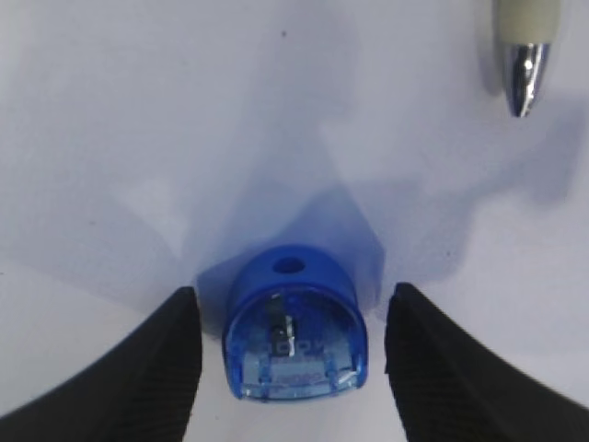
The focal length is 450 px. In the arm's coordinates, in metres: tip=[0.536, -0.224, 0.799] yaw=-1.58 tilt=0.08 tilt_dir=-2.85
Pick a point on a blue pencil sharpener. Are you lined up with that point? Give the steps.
Blue pencil sharpener: pixel (294, 327)
Where the gripper would land: (291, 298)
Error right in the image ≈ 0.000 m
Error up in the image ≈ 0.003 m
Image right, in the arm's axes = (cos(yaw), sin(yaw)) = (cos(-1.58), sin(-1.58)) = (-0.009, -1.000)
Image up, in the arm's axes = (-sin(yaw), cos(yaw)) = (1.000, -0.009)
Move = error right × image right + error up × image up = 0.000 × (-0.009, -1.000) + 0.003 × (1.000, -0.009) = (0.003, 0.000) m
Goal = tip + move = (0.536, -0.224) + (0.003, 0.000) = (0.539, -0.224) m
Distance to move = √(0.003² + 0.000²) = 0.003 m
Lined up (within 0.02 m)? 0.003 < 0.02, so yes
